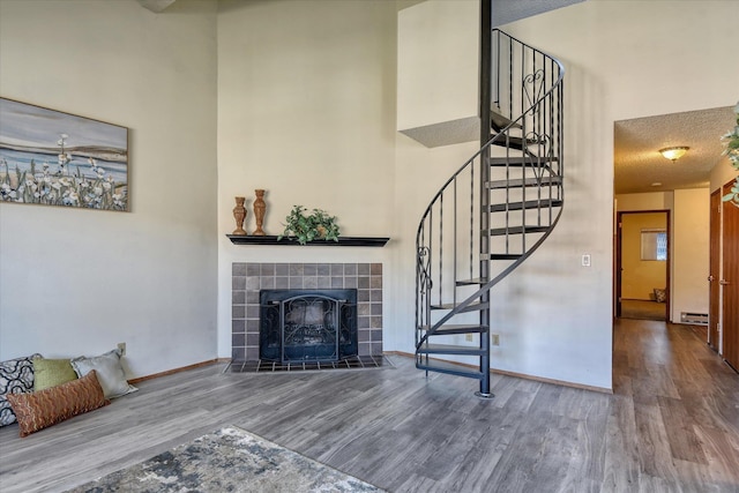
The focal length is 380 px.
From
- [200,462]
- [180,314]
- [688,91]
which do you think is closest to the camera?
[200,462]

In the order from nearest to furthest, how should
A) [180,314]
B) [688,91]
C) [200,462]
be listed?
[200,462] → [688,91] → [180,314]

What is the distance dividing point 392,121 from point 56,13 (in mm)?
3247

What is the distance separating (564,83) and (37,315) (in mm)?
4893

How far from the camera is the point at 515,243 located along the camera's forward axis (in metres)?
3.87

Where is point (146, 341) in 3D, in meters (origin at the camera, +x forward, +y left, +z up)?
(3.66, 2.13, -0.90)

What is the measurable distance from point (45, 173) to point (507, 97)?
4192 millimetres

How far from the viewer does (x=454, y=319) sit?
4.28 metres

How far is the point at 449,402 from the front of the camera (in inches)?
126

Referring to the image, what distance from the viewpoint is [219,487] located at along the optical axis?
2.02 metres

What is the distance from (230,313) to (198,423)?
167 centimetres

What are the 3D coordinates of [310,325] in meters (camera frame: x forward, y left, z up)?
(4.46, 0.69, -0.91)

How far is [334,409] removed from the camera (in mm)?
3033

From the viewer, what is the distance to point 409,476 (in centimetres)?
214

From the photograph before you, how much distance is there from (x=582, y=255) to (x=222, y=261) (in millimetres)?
3688

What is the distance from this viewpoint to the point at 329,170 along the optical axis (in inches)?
178

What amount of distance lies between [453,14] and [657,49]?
5.74 ft

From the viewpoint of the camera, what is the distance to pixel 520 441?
253 centimetres

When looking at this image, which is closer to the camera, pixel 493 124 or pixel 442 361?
pixel 493 124

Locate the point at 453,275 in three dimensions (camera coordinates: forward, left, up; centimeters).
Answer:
(429, -93, -32)

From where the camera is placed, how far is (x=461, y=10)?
3.57 metres

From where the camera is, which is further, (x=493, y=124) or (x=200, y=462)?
(x=493, y=124)

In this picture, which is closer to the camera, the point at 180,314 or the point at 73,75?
the point at 73,75
